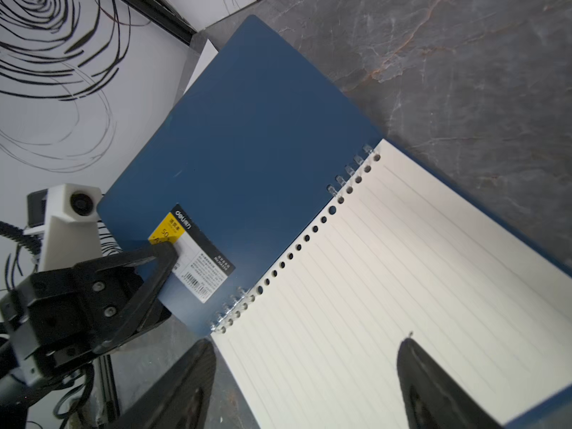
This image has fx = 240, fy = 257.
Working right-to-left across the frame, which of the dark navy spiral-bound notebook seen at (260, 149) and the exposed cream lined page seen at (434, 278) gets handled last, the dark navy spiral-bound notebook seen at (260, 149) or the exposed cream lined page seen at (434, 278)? The dark navy spiral-bound notebook
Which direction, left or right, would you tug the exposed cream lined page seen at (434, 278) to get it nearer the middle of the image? Left
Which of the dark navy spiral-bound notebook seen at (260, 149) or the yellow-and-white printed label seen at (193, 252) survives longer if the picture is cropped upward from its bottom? The dark navy spiral-bound notebook
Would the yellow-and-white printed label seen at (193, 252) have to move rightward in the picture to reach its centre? Yes
